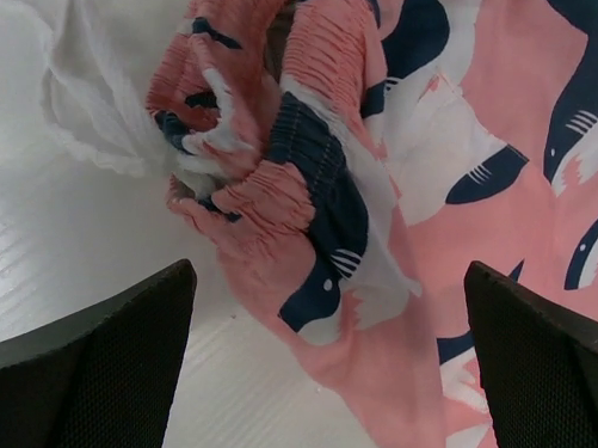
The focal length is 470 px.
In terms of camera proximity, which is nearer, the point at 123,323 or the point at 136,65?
the point at 123,323

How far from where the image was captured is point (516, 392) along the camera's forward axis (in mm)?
100

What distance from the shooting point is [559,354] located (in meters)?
0.08

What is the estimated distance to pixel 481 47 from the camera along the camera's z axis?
19.9 centimetres

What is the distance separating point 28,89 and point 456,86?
0.16 metres

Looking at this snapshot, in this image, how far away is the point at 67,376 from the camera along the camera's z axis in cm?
7.7

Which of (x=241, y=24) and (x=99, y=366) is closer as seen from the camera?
(x=99, y=366)

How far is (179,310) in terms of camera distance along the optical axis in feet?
0.43

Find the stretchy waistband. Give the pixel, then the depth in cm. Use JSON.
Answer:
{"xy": [310, 164], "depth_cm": 14.0}

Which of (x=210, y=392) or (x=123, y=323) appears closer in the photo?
(x=123, y=323)

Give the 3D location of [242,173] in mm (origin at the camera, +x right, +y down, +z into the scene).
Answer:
(-16, -16, 143)

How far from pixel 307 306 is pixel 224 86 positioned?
0.244 feet

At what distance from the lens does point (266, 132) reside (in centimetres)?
14.8

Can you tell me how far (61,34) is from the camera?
0.519 ft

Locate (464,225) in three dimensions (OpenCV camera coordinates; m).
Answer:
(0.076, 0.000, 0.202)

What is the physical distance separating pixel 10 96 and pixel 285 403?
16.0 cm

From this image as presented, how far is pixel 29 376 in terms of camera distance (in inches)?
2.68

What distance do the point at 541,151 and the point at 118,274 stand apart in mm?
203
